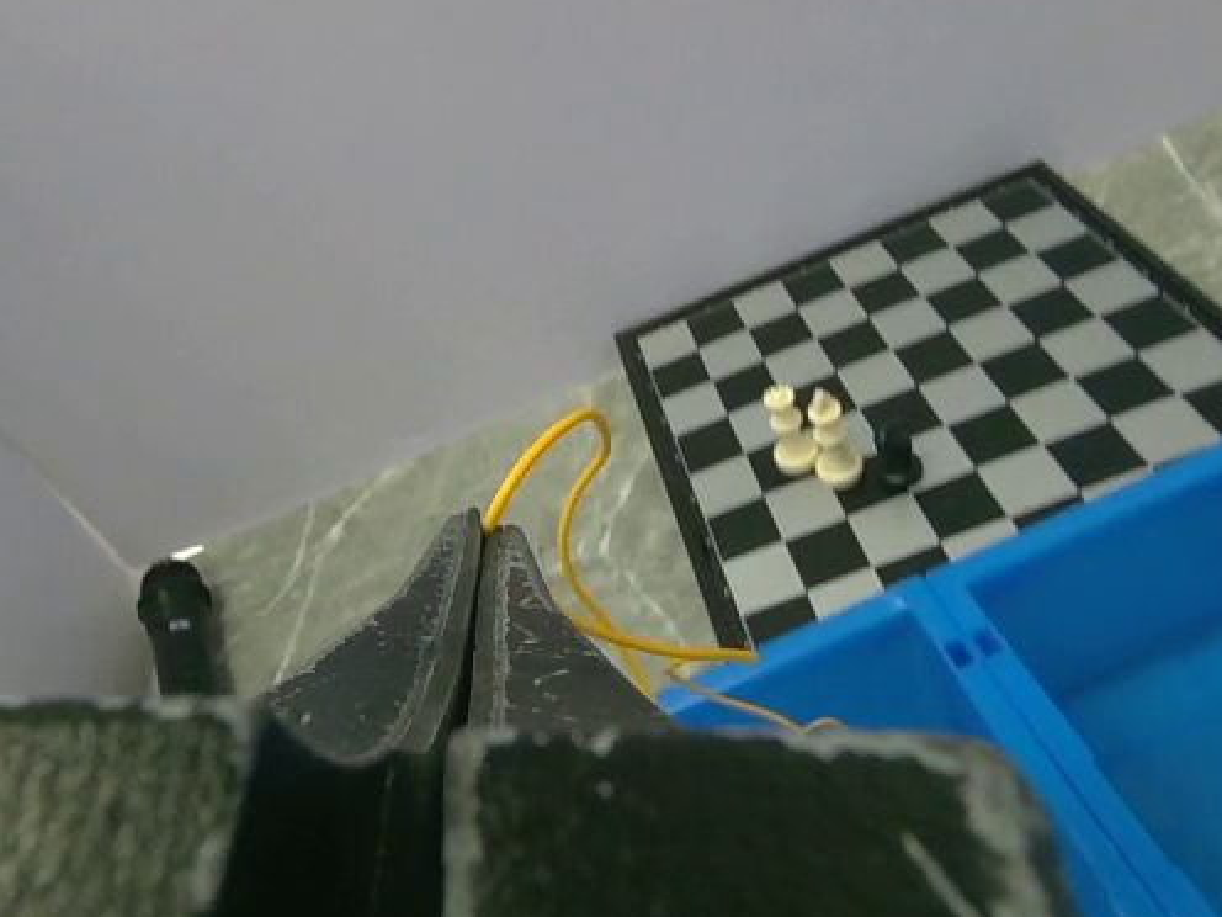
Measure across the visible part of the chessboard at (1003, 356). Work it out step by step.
Actual span ≈ 31.3 cm
Edge pixels: (672, 497), (1183, 281)
Span in pixels = √((1183 - 672)² + (497 - 281)²) = 555 px
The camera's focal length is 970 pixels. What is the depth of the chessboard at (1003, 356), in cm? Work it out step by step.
Depth = focal length × actual span / span in pixels = 970 × 31.3 / 555 = 54.7 cm
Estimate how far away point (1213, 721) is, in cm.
40.0
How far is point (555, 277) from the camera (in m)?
0.663
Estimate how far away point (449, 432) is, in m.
0.733
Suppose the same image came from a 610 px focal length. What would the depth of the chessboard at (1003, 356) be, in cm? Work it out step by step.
Depth = focal length × actual span / span in pixels = 610 × 31.3 / 555 = 34.4 cm
